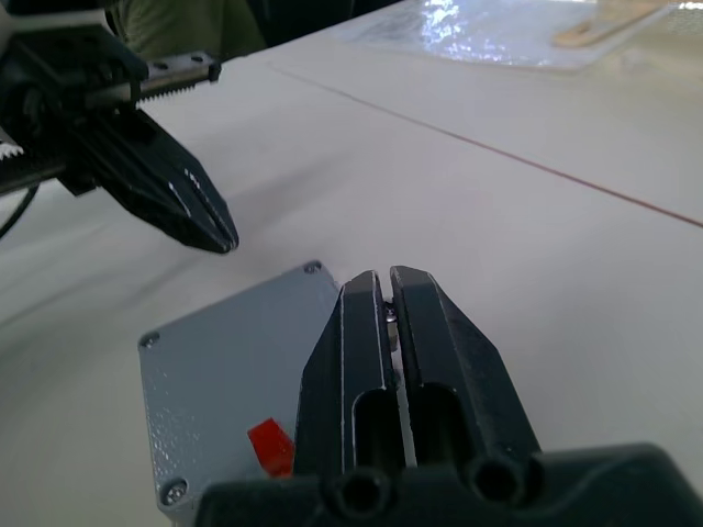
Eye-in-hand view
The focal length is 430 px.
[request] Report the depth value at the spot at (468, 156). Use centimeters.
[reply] 32 centimeters.
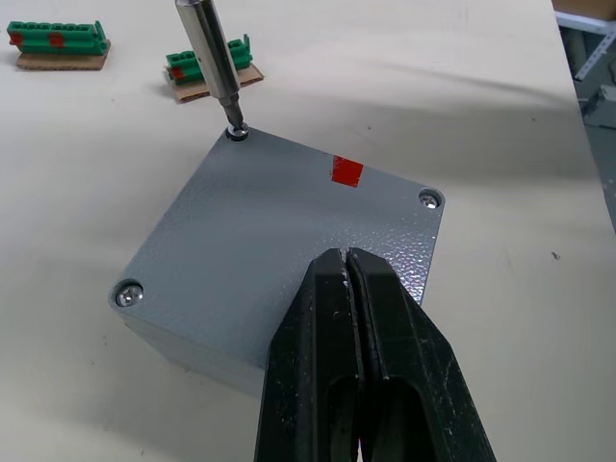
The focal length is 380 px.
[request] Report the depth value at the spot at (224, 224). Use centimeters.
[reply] 10 centimeters.
